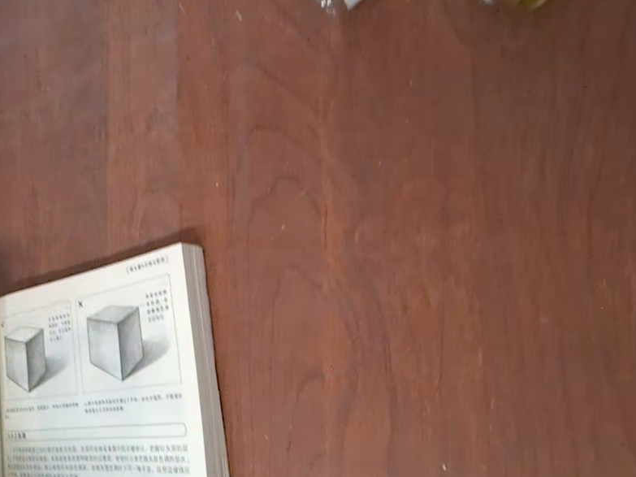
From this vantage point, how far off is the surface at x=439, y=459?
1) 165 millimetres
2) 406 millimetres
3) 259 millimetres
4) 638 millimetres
3
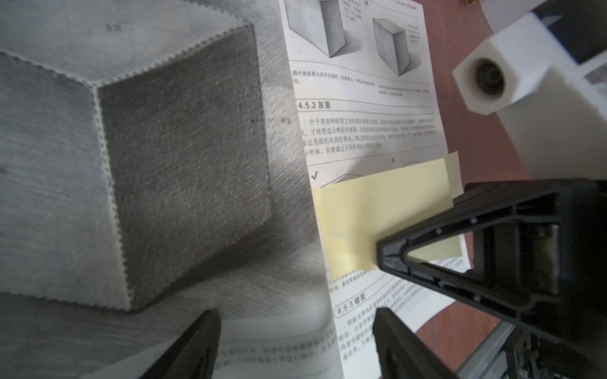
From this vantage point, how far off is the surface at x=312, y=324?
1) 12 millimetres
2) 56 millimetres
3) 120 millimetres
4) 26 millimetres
3
